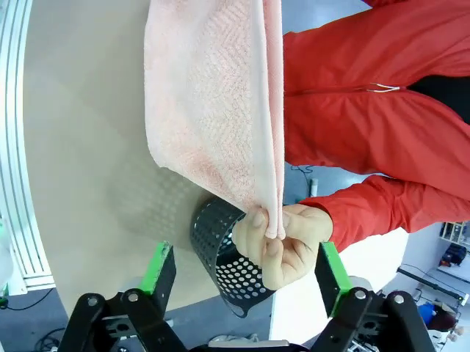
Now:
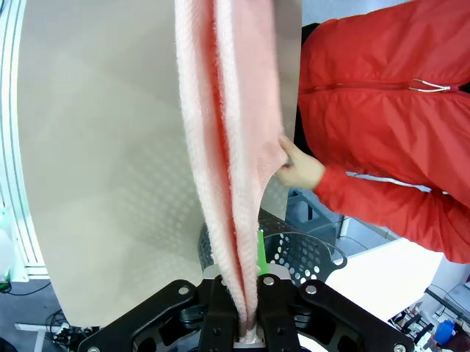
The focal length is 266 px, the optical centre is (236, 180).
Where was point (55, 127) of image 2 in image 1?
[60, 135]
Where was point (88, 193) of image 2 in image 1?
[91, 194]
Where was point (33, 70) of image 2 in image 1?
[38, 83]
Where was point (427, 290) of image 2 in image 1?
[399, 270]
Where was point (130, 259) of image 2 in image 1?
[130, 253]
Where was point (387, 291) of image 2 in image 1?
[360, 271]
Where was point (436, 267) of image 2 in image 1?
[404, 247]
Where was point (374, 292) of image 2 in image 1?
[349, 273]
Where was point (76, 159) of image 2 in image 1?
[79, 162]
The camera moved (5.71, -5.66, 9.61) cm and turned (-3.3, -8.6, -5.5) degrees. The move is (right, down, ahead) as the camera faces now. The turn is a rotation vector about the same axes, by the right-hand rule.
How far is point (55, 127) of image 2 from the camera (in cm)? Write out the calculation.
In image 1: (60, 135)
Lens distortion: too large to triangulate
Depth ≈ 41.8 cm
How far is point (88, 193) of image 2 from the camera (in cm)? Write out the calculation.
In image 1: (91, 194)
Lens distortion: too large to triangulate
Depth ≈ 47.9 cm
